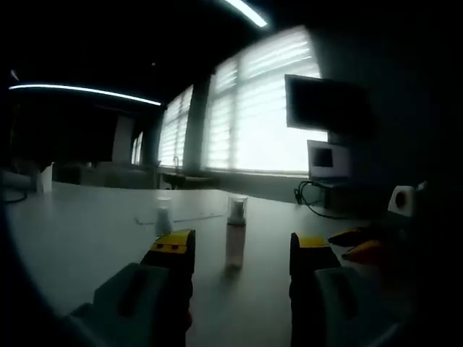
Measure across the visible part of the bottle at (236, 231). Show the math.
True span ≈ 2.9 cm
Edge pixels: (226, 231), (245, 232)
Apparent span = √((245 − 226)² + (232 − 231)²) = 19 px
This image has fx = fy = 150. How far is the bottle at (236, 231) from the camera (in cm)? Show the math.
Depth = focal length × true span ÷ apparent span = 150 × 2.9 ÷ 19 = 22.9 cm
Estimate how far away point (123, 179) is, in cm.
88.0
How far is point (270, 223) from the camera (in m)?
0.471
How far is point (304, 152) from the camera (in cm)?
121.4
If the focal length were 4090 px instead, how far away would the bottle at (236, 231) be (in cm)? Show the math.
Depth = focal length × true span ÷ apparent span = 4090 × 2.9 ÷ 19 = 624.3 cm
